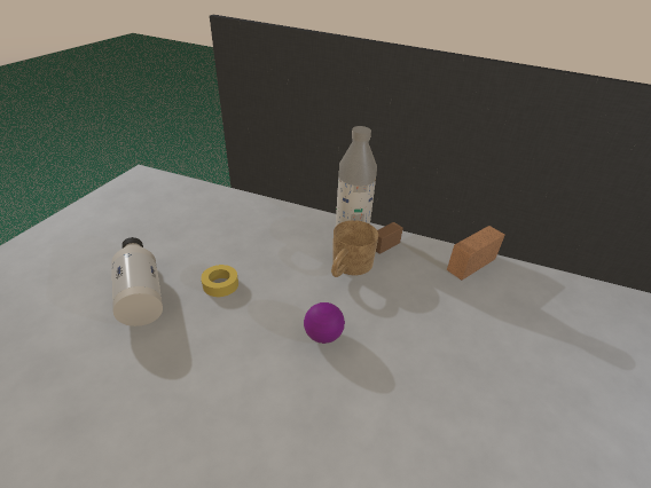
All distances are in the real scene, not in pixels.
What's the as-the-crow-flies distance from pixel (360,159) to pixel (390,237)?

15.1 centimeters

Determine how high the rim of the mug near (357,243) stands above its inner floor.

5.5 centimeters

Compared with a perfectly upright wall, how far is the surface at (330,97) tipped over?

0°

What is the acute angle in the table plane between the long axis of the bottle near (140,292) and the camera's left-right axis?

69°

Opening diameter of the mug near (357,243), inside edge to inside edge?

7.2 centimeters

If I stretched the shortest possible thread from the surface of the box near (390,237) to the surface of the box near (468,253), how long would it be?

10.4 centimeters

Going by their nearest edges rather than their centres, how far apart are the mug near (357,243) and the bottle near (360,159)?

1.5 centimeters

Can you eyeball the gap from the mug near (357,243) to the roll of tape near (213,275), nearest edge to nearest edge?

14.7 centimeters

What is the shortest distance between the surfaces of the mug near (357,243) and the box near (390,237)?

1.6 centimeters

